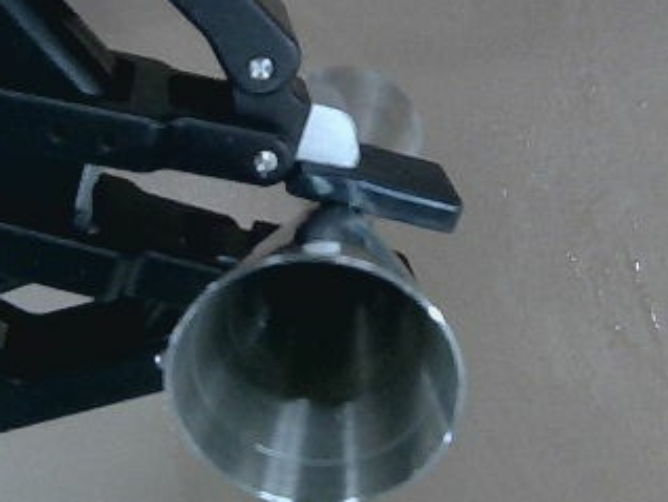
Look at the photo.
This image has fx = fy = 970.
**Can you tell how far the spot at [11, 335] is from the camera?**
8.2 in

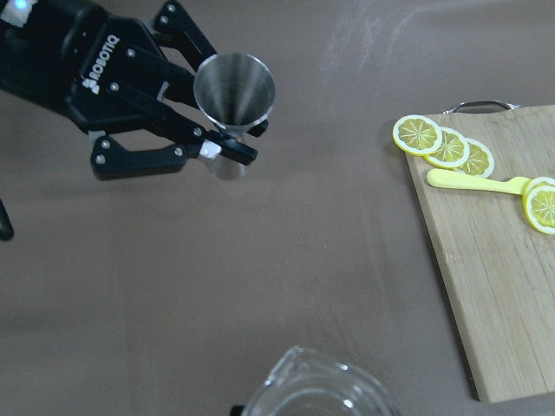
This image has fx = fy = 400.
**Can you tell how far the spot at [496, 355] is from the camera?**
15.8 in

